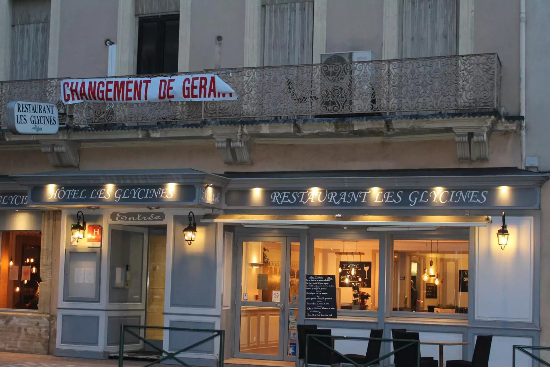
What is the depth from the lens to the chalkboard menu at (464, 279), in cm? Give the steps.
Edge pixels: (463, 269), (463, 292)
True span parallel to the image plane ~ 40.3 cm
Span in pixels = 292 - 269 = 23 px
Focal length ~ 800 px
Depth = focal length * true span / span in pixels = 800 * 40.3 / 23 = 1401.7 cm
